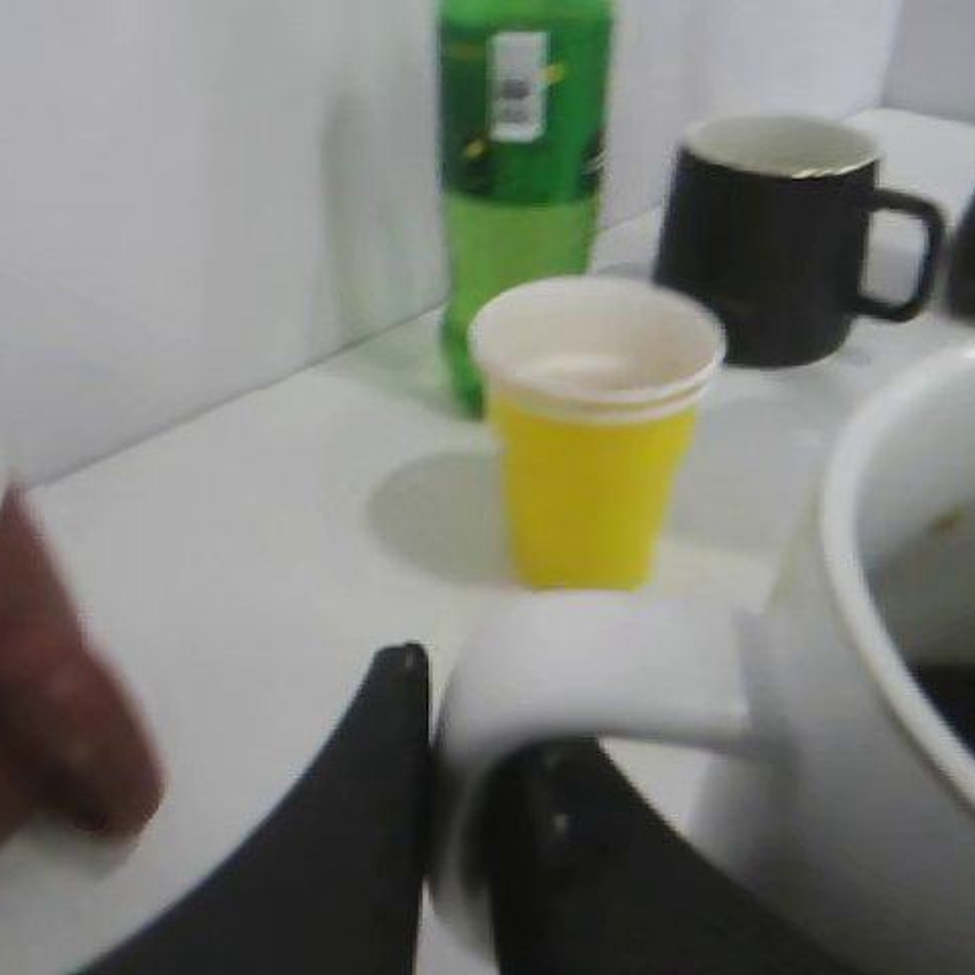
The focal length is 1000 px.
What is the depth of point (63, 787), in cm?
23.8
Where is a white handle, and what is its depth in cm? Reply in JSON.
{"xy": [567, 665], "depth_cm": 9.0}
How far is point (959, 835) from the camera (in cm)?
6.8
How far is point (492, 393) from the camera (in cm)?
28.5
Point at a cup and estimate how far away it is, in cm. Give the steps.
Position in the image: (774, 198)
Opposite edges: (665, 219), (935, 273)
Size in the image = √((935 − 665)² + (273 − 219)²) = 275 px
Real size ≈ 11.0 cm
Depth = focal length × real size ÷ size in the image = 1000 × 11.0 ÷ 275 = 40.0 cm
